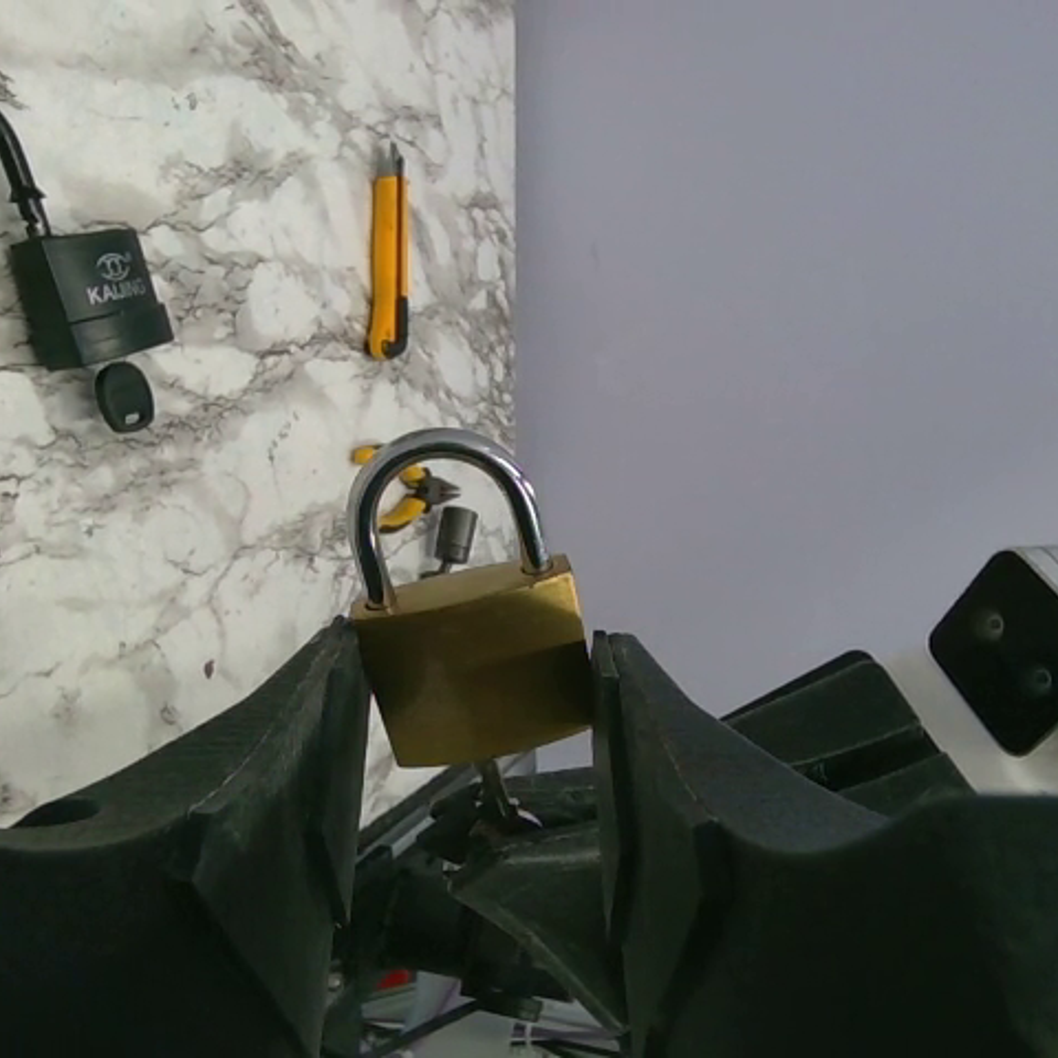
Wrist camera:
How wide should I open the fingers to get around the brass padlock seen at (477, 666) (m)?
0.036

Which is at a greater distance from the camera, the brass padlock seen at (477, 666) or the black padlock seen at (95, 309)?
black padlock

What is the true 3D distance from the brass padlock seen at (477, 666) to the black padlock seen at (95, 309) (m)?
0.265

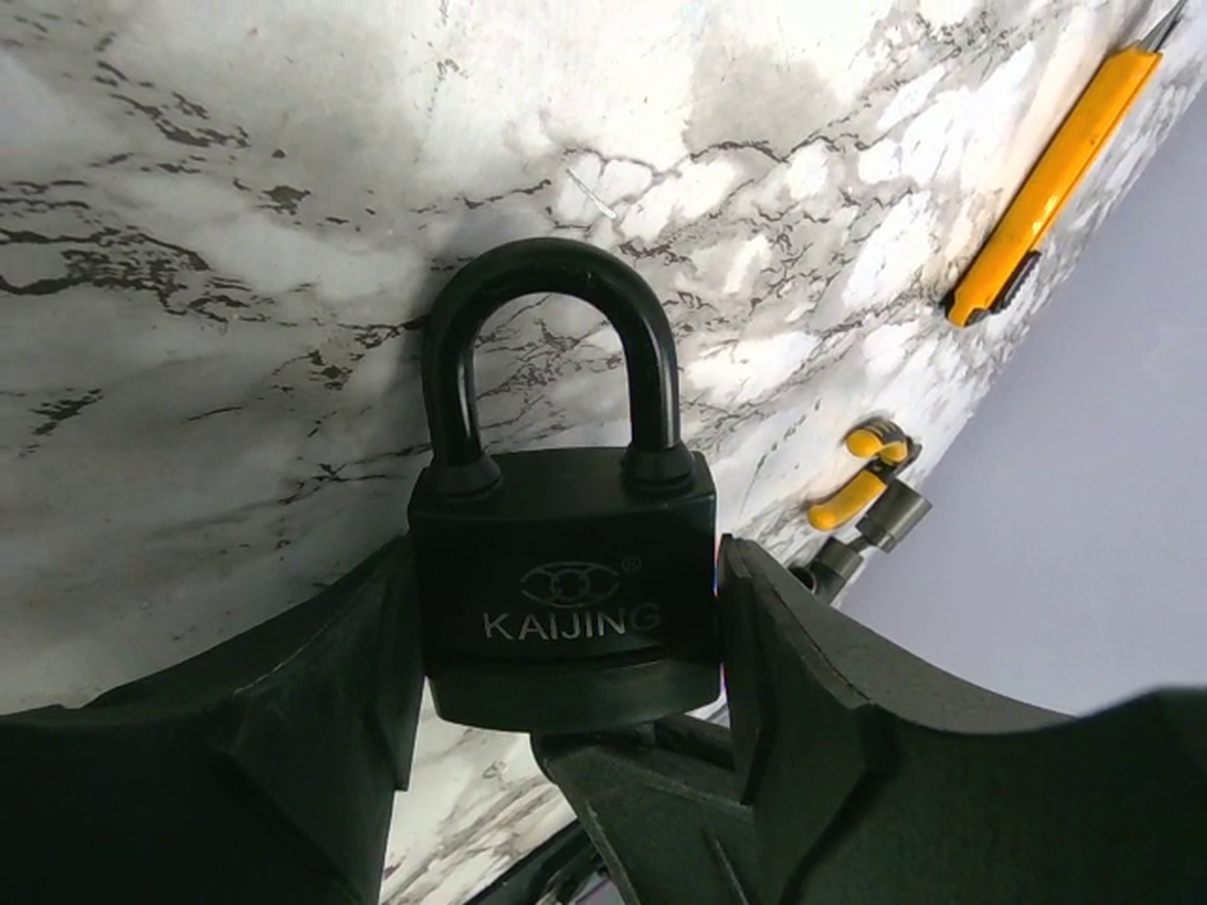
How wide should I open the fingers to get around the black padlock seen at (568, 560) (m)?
0.051

